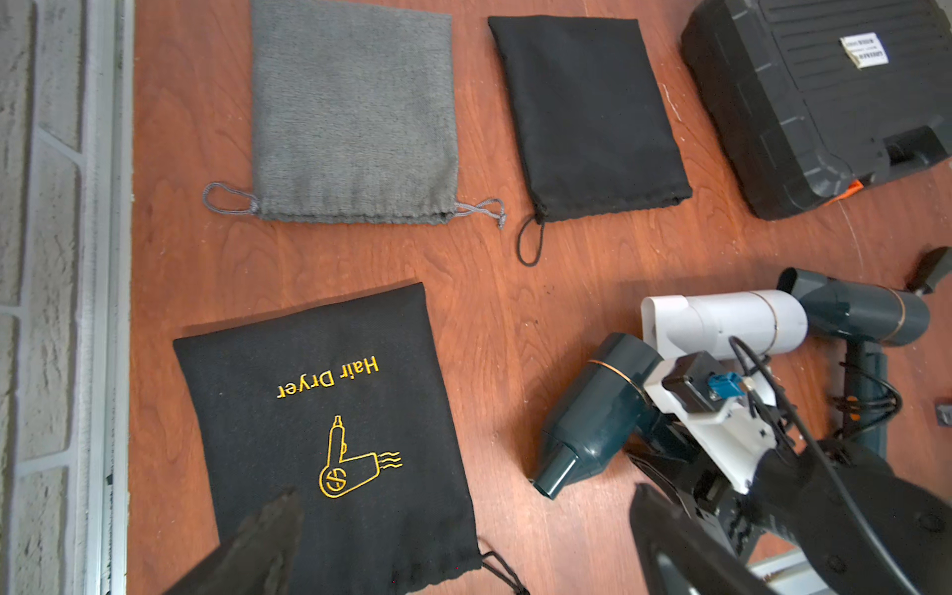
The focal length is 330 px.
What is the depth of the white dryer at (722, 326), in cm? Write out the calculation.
Actual size ≈ 16.6 cm
Opposite edges: (643, 331), (807, 321)
Size in the image = √((807 - 643)² + (331 - 321)²) = 164 px
Depth = focal length · actual size / size in the image = 330 · 16.6 / 164 = 33.4 cm
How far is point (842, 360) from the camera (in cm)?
41.9
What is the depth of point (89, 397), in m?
0.285
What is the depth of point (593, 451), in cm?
28.7
